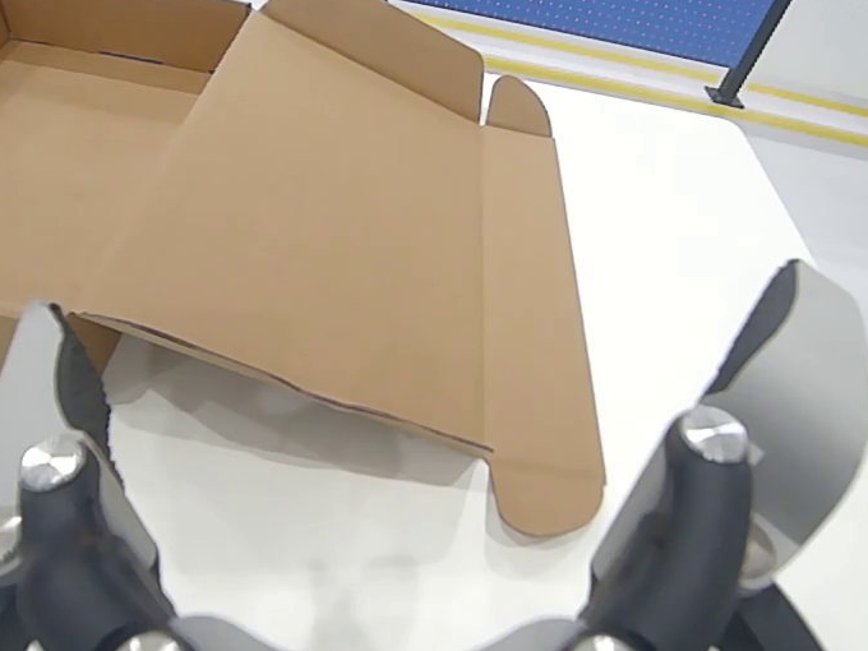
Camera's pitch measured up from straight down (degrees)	40 deg
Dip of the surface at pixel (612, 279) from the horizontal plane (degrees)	0 deg
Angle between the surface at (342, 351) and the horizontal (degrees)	19 deg
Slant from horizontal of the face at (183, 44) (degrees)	83 deg
